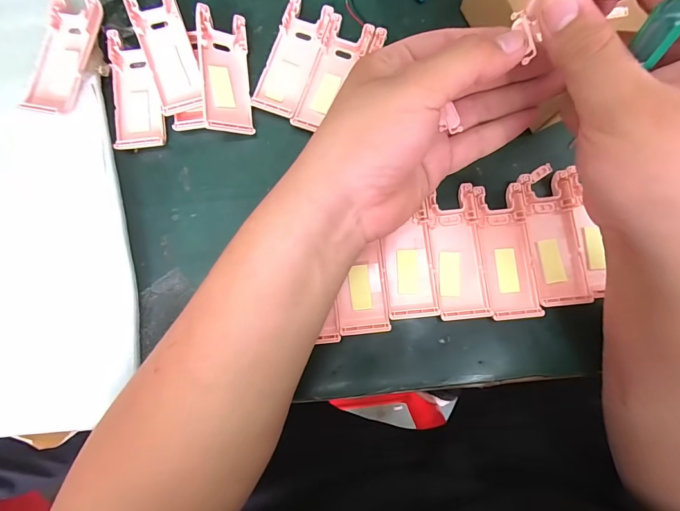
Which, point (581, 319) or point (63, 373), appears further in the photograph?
point (63, 373)

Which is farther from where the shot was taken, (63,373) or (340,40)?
(63,373)

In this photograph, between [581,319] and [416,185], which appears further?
[581,319]

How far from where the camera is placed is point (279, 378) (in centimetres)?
21.4

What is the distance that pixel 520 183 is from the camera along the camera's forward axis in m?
0.284

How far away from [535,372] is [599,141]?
0.185m

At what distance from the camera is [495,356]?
0.898 feet

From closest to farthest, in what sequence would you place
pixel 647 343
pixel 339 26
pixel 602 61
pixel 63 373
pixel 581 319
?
pixel 602 61 < pixel 647 343 < pixel 581 319 < pixel 339 26 < pixel 63 373

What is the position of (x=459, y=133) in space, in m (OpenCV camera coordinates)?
(0.073, -0.074, 0.216)

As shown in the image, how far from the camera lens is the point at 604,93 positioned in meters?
0.146

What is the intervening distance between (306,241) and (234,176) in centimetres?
14.9

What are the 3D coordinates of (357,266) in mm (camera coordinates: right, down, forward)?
(14, 9, 284)

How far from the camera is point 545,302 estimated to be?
271mm

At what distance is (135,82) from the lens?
1.003 feet

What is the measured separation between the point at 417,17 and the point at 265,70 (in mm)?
144

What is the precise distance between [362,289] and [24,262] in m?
0.555

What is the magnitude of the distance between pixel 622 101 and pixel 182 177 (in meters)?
0.288

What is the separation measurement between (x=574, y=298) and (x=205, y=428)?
0.269 meters

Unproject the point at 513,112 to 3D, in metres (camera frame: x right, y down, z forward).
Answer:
(0.103, -0.085, 0.211)

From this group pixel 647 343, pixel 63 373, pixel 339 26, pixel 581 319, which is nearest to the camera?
pixel 647 343

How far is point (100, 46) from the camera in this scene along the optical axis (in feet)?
0.968

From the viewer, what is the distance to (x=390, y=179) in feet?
0.562

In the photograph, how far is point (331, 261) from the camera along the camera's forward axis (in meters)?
0.194
